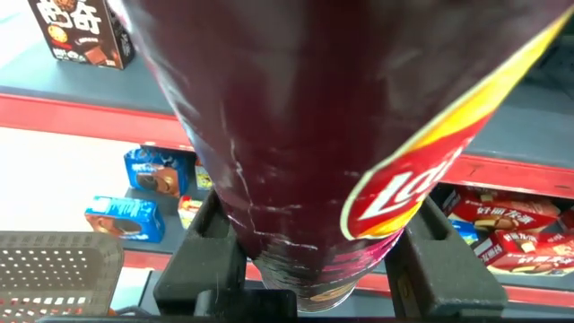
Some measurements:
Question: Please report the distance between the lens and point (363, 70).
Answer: 3.1 centimeters

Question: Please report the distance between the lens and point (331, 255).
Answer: 6.5 centimeters

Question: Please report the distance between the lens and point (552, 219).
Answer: 72.8 centimeters

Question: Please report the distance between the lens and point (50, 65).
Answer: 36.5 centimeters

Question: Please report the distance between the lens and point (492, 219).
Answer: 72.2 centimeters

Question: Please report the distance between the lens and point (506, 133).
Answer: 43.4 centimeters

